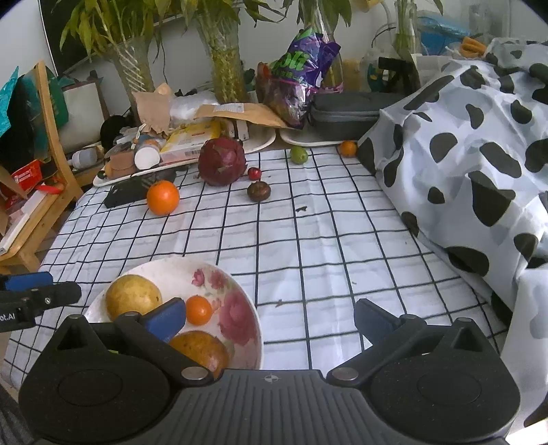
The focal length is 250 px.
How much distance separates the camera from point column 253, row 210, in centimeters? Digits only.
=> 34.0
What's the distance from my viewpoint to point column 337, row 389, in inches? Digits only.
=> 2.0
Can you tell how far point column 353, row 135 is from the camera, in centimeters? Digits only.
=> 39.5
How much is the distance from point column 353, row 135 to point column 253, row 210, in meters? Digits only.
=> 0.220
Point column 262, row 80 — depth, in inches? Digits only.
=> 29.3
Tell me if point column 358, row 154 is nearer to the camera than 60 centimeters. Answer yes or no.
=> yes
